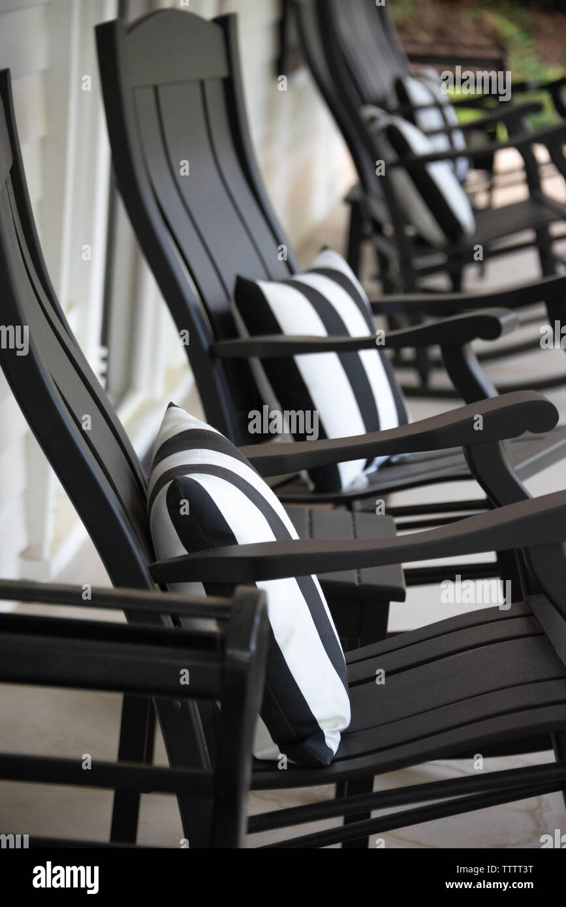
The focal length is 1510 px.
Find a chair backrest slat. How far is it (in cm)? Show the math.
Location: (190, 187)
Endpoints: (158, 13), (245, 441)
Apparent size = √((245 − 158)² + (441 − 13)²) = 437 px
True size ≈ 76.1 cm
Depth = focal length × true size / apparent size = 1510 × 76.1 / 437 = 263.0 cm
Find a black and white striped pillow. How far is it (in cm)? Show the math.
Location: (295, 605)
Endpoints: (170, 406), (333, 755)
Apparent size = √((333 − 170)² + (755 − 406)²) = 385 px
True size ≈ 46.5 cm
Depth = focal length × true size / apparent size = 1510 × 46.5 / 385 = 182.4 cm
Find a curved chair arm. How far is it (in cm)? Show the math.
Location: (414, 434)
Endpoints: (254, 464), (556, 410)
Apparent size = √((556 − 254)² + (464 − 410)²) = 307 px
True size ≈ 42.7 cm
Depth = focal length × true size / apparent size = 1510 × 42.7 / 307 = 210.0 cm
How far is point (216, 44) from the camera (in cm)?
284.3
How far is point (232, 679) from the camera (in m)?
1.41
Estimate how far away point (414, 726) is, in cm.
185.4
